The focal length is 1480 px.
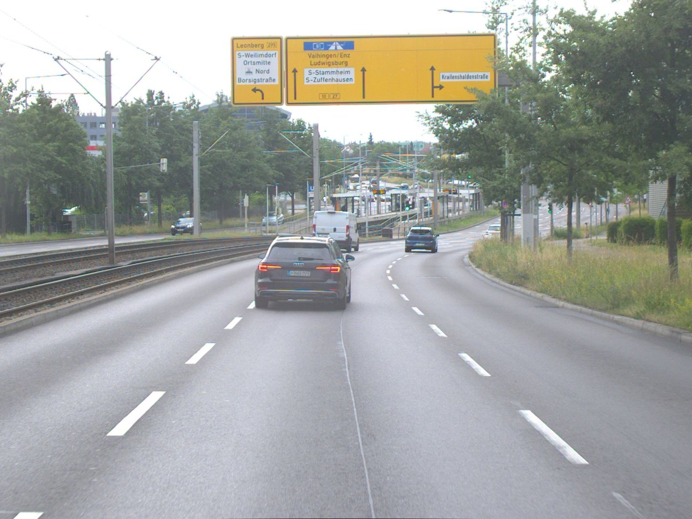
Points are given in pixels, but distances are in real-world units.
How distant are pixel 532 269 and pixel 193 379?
28.5 meters

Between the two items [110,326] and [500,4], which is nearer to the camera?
[110,326]

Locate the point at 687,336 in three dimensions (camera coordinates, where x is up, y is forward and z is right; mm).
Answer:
(-1102, 21354, 4914)

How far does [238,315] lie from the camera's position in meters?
26.0

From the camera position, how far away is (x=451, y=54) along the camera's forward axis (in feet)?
182

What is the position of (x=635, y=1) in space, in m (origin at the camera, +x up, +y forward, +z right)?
(4.63, 26.74, 5.23)

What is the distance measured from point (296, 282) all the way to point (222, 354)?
9242mm

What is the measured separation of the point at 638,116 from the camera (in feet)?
96.7

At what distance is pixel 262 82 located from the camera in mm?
56084

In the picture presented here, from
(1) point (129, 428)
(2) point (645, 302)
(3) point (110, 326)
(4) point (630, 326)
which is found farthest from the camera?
(2) point (645, 302)

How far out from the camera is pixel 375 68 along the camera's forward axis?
55.9 meters

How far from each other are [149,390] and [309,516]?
644 centimetres

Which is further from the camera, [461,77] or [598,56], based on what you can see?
[461,77]

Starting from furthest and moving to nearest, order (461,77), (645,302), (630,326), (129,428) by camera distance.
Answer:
(461,77)
(645,302)
(630,326)
(129,428)

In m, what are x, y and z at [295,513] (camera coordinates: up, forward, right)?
(-1.37, 8.06, -0.28)

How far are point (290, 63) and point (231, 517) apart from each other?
4886 centimetres

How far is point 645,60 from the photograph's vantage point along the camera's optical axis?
26.9 metres

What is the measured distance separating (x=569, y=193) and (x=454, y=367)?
940 inches

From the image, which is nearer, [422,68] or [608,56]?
[608,56]

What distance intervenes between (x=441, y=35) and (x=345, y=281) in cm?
2962

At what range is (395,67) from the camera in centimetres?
5578

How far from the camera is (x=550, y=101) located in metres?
40.1

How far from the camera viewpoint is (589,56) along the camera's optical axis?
27.0m
